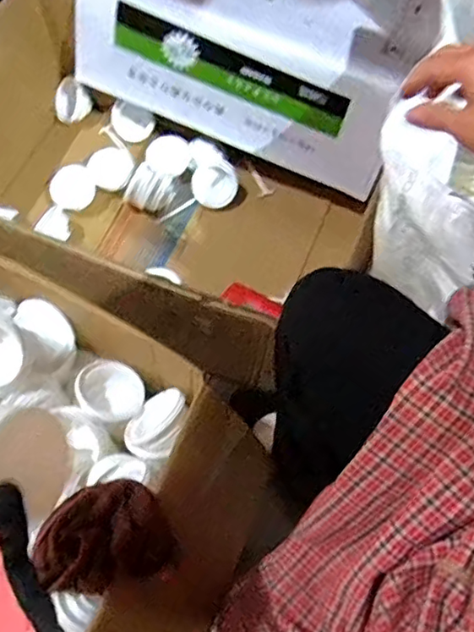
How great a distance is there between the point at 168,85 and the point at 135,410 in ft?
2.04

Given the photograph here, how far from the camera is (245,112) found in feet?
3.35

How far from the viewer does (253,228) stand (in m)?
1.10

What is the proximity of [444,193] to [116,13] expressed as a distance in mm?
664

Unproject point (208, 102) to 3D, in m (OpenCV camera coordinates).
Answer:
(-0.049, -0.360, 1.034)

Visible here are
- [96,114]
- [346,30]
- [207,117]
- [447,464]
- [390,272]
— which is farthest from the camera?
[96,114]

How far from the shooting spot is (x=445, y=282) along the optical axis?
650 millimetres

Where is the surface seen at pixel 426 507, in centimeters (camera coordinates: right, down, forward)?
(15.3, 15.5, 43.8)

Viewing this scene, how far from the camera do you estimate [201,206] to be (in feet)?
3.57

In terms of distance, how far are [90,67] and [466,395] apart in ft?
3.03

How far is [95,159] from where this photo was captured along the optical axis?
108.2 cm

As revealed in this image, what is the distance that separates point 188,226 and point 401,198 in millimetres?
505

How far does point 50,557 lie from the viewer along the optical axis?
481 mm

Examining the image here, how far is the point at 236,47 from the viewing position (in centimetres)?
96.8

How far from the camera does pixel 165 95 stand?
105.7 cm

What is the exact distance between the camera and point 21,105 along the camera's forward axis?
1.12 m

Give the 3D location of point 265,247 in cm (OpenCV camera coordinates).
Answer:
(5.5, -12.5, 110.9)

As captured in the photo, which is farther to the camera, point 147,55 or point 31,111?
point 31,111

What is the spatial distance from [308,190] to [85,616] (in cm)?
84.2

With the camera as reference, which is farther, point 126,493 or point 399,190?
point 399,190

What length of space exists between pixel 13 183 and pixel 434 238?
0.84 m

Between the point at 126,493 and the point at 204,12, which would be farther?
the point at 204,12

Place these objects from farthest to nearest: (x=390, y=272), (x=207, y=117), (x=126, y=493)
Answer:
1. (x=207, y=117)
2. (x=390, y=272)
3. (x=126, y=493)
